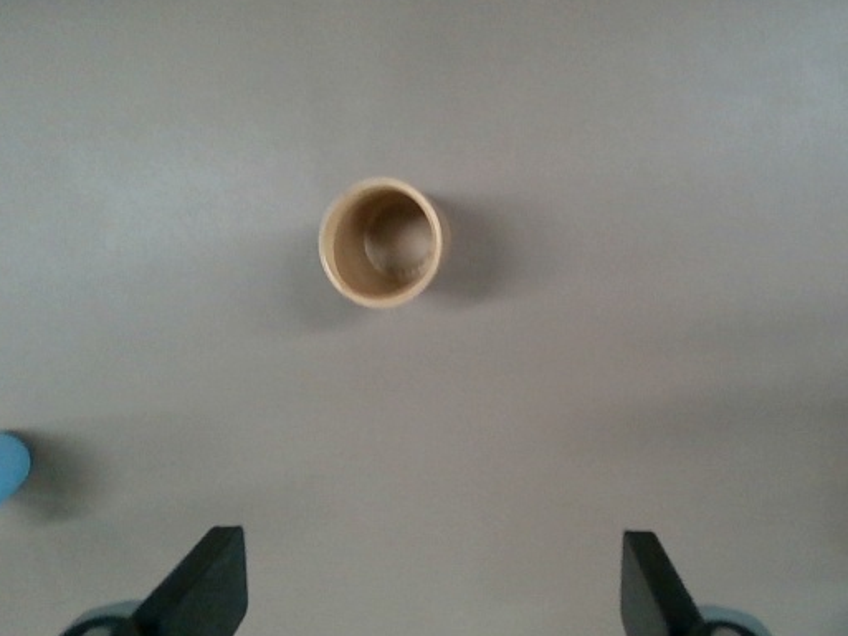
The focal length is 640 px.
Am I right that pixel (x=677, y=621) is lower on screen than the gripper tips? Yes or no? Yes.
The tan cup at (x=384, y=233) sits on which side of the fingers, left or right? Going by the photo, left.
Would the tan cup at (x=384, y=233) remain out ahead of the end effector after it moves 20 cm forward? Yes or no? Yes.
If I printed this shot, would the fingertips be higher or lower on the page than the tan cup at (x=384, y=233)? In the shot, the fingertips appear lower than the tan cup at (x=384, y=233).
